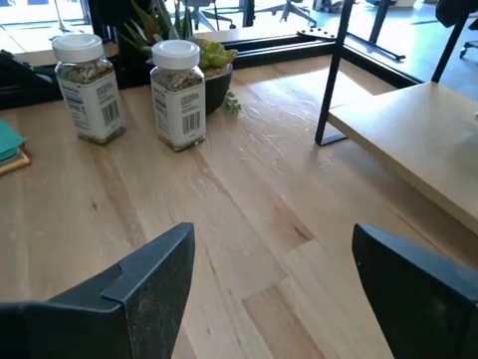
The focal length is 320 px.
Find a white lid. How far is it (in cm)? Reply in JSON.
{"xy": [175, 53], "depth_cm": 29.6}
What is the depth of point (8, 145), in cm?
32.3
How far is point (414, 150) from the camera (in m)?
0.315
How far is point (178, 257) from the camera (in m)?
0.088
